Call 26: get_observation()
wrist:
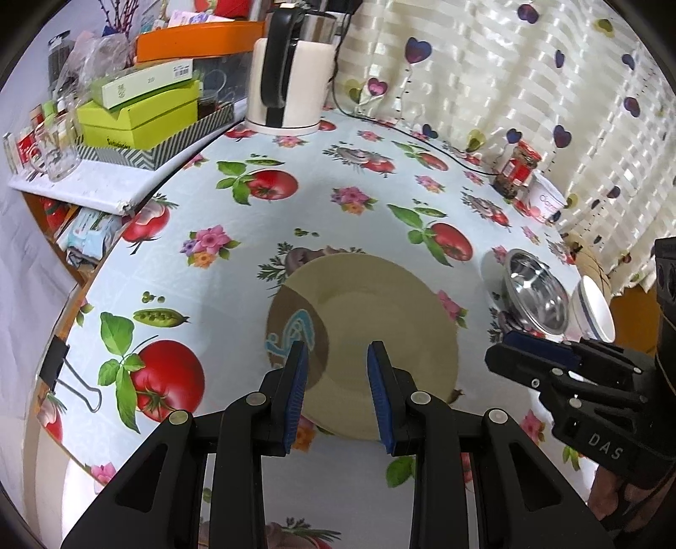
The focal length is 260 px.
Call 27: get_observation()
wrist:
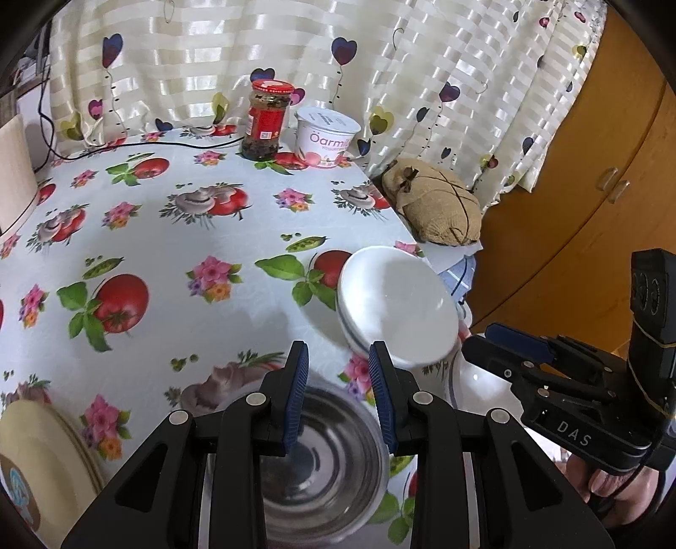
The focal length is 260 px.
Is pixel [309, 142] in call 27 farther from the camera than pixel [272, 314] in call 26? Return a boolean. true
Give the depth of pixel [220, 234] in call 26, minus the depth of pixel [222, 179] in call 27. -0.091 m
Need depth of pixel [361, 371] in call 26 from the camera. around 0.180 m
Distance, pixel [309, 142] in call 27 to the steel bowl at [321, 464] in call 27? around 0.439 m
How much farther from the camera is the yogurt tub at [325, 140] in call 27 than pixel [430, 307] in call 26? 0.166 m
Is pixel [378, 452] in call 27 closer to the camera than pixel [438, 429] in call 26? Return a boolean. false
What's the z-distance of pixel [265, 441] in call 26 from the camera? around 0.064 m
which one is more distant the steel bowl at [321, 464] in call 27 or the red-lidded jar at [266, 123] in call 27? the red-lidded jar
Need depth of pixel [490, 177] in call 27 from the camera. around 0.697 m
